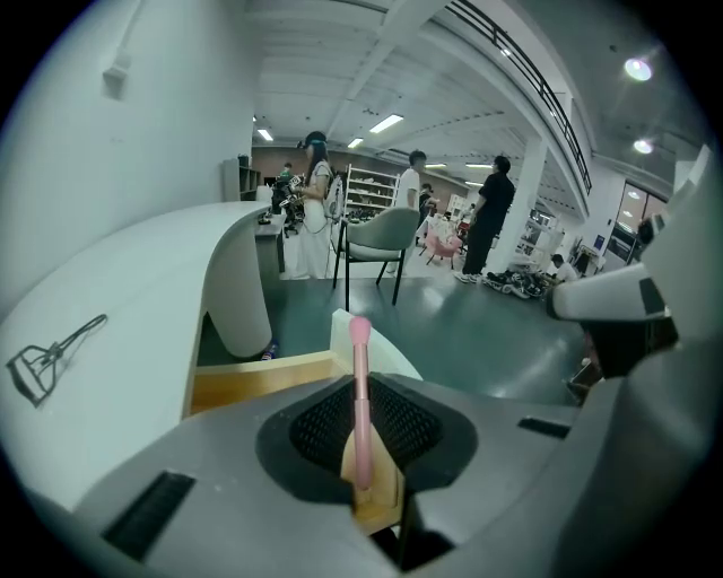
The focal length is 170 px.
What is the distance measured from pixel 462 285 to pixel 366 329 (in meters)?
2.386

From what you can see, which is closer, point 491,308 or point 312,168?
point 312,168

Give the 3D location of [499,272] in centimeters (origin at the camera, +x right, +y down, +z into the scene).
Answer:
(235.7, -32.9, 239.2)

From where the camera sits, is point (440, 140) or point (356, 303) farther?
point (440, 140)

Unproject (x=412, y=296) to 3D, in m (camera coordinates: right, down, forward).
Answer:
(0.521, 0.041, 1.625)

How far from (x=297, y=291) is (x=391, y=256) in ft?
2.717

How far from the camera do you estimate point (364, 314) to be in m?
1.287

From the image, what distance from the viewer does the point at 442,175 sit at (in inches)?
186.50

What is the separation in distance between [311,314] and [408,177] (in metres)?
1.910

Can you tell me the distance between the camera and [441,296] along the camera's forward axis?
1.710 m

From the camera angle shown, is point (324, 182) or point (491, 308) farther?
point (491, 308)

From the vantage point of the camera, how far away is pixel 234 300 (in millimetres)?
635

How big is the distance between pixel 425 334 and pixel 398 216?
0.844 metres

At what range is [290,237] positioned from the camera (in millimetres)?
3359

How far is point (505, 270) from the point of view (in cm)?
244.3

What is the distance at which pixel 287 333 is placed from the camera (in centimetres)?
102.9

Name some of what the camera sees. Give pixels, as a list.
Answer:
- stick (359, 384)

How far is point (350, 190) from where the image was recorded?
202.85 inches
